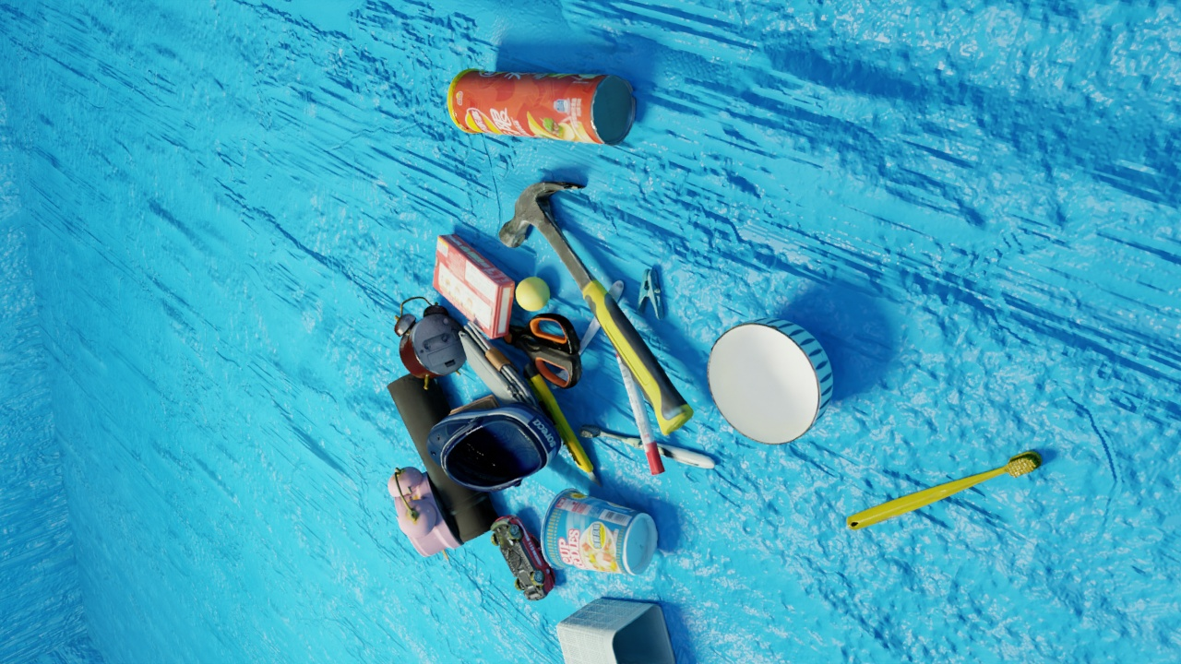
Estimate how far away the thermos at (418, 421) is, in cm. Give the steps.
Edge pixels: (409, 374), (478, 536)
Real size parallel to the image plane ≈ 24.8 cm
Size in the image = √((478 − 409)² + (536 − 374)²) = 176 px
Focal length ≈ 850 px
Depth = focal length × real size ÷ size in the image = 850 × 24.8 ÷ 176 = 119.8 cm
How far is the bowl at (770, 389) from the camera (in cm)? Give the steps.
Edge pixels: (707, 381), (833, 381)
Real size parallel to the image plane ≈ 11.7 cm
Size in the image = 833 − 707 = 126 px
Depth = focal length × real size ÷ size in the image = 850 × 11.7 ÷ 126 = 78.9 cm
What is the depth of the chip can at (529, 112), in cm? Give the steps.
Edge pixels: (447, 104), (635, 111)
Real size parallel to the image plane ≈ 20.0 cm
Size in the image = √((635 − 447)² + (111 − 104)²) = 188 px
Depth = focal length × real size ÷ size in the image = 850 × 20.0 ÷ 188 = 90.4 cm
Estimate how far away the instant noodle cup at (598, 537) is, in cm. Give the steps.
Edge pixels: (541, 531), (657, 532)
Real size parallel to the image plane ≈ 13.6 cm
Size in the image = √((657 − 541)² + (532 − 531)²) = 116 px
Depth = focal length × real size ÷ size in the image = 850 × 13.6 ÷ 116 = 99.7 cm
